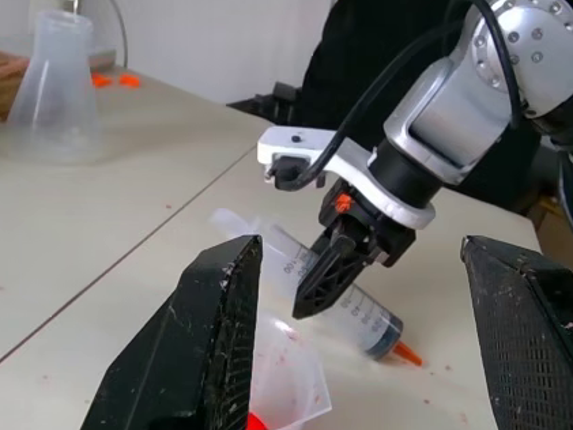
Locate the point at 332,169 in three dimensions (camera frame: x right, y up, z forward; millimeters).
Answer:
(28, 28, 326)

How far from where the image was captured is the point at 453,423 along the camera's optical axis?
1.157 feet

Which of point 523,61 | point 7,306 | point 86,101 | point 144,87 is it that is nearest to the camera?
point 523,61

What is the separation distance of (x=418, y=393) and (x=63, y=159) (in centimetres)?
37.8

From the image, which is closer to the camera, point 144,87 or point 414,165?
point 414,165

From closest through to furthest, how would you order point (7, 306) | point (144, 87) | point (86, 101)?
point (7, 306) < point (86, 101) < point (144, 87)

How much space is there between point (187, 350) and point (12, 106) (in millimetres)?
506

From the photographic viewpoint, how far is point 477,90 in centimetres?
28.7

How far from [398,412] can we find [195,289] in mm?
307

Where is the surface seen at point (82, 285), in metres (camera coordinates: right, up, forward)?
(-0.140, -0.048, 0.374)

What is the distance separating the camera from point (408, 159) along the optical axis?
0.313m

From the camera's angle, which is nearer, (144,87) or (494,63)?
(494,63)

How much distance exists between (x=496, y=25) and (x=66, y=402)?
0.300m

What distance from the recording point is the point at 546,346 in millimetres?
67

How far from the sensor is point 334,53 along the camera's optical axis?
2.656 feet

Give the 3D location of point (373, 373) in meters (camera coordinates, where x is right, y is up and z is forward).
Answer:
(0.061, -0.111, 0.373)

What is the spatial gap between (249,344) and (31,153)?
48.0cm

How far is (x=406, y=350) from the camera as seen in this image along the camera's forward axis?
15.79 inches

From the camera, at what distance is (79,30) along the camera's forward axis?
1.604 ft

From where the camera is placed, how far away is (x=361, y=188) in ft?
1.058

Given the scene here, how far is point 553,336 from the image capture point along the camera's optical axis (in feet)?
0.215

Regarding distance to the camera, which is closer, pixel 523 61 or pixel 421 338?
pixel 523 61

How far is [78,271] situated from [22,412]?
0.122 metres
